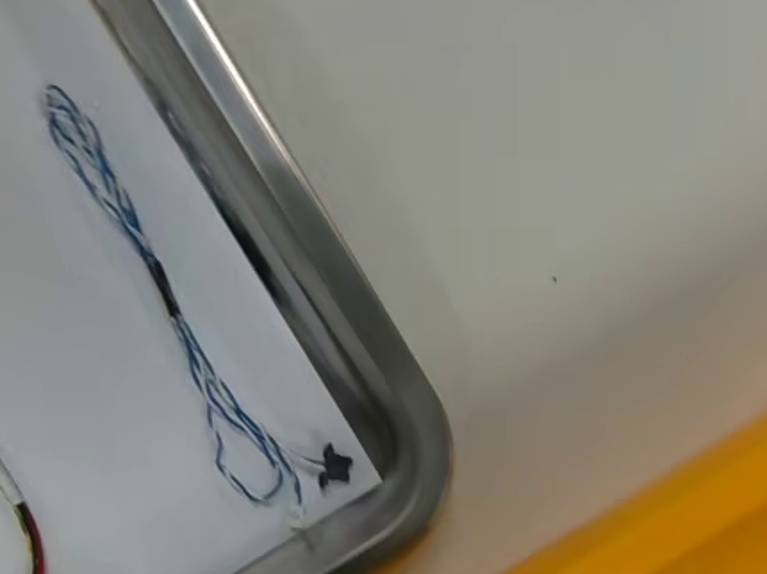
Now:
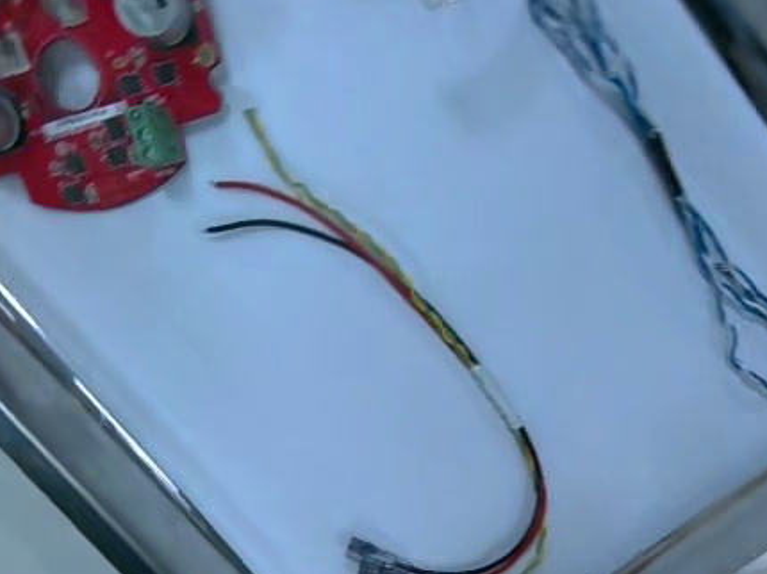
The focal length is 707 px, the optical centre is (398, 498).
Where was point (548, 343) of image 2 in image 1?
[51, 428]
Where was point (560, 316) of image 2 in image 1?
[64, 405]
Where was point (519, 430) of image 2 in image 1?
[19, 506]
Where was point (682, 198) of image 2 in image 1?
[177, 318]
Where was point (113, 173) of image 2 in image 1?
out of view
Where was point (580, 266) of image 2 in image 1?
[84, 363]
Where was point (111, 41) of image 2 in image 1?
out of view
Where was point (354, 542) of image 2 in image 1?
out of view
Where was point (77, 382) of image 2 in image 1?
out of view
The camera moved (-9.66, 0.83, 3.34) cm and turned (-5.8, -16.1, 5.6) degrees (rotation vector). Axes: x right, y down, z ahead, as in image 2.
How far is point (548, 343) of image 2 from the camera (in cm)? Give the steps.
Match in image 1: (51, 428)
Lens distortion: small
Corrected for the turn = (51, 428) rotated by (5.8, 16.1, -5.6) degrees = (262, 387)
Disparity in x = 262 - 548 = -286 px
Pixels from centre = 262 - 398 = -136 px
Depth = (focal length * move right - pixels from centre * move ahead) / disparity = (707 * (-9.66) - (-136) * 3.34) / (-286) = (-6829.62 - (-454.24)) / (-286) = -6375.38 / (-286) = 22.3 cm
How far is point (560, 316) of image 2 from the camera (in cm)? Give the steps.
Match in image 1: (64, 405)
Lens distortion: small
Corrected for the turn = (64, 405) rotated by (5.8, 16.1, -5.6) degrees = (270, 364)
Disparity in x = 270 - 560 = -290 px
Pixels from centre = 270 - 398 = -128 px
Depth = (focal length * move right - pixels from centre * move ahead) / disparity = (707 * (-9.66) - (-128) * 3.34) / (-290) = (-6829.62 - (-427.52)) / (-290) = -6402.1 / (-290) = 22.1 cm
